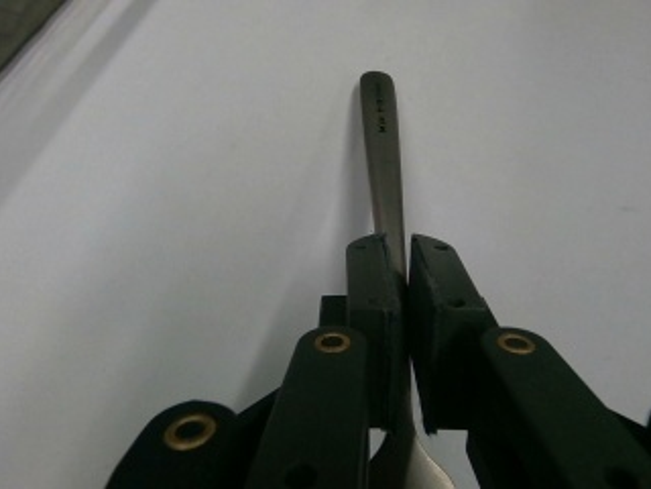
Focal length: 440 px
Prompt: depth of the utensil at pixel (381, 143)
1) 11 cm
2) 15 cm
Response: 2

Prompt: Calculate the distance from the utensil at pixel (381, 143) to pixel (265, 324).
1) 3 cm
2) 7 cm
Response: 2

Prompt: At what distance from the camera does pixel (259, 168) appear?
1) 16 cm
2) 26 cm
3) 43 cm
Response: 1

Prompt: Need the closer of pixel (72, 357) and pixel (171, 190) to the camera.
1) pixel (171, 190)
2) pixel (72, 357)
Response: 2

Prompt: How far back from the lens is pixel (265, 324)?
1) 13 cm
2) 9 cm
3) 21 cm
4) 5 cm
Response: 1

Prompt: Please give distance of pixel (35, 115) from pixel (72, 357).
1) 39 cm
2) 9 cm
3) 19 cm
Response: 2

